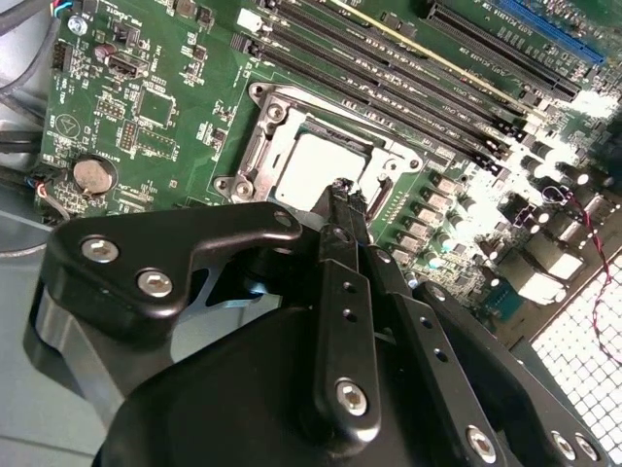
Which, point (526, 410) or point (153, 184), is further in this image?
point (153, 184)

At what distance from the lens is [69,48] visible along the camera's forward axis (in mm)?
181

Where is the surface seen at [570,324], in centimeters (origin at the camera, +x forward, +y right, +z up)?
(22.0, 15.1, -5.4)

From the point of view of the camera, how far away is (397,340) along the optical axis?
92 millimetres

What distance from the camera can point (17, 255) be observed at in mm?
193

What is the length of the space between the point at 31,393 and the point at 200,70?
159 mm

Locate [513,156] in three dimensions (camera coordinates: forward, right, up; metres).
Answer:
(0.198, 0.105, 0.039)

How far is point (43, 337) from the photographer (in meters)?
0.074

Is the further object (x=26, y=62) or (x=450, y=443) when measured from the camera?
(x=26, y=62)

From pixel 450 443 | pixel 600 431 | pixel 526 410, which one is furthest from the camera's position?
pixel 600 431

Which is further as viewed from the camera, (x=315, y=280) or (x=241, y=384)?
(x=315, y=280)

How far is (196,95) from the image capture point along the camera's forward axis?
0.195 meters

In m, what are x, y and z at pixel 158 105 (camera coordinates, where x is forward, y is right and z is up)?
(0.197, -0.078, 0.065)

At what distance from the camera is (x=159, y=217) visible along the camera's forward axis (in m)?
0.087

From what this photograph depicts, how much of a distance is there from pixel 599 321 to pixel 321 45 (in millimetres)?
206

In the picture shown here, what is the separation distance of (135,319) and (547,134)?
228mm

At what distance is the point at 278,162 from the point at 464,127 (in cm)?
10.1

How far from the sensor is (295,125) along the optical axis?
0.647 feet

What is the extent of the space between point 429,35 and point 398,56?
1.7cm

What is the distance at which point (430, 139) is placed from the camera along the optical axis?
0.687 feet

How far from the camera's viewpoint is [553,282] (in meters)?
0.225

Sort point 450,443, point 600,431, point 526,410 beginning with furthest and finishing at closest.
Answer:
point 600,431 → point 526,410 → point 450,443

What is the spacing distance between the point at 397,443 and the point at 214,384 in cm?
3.4
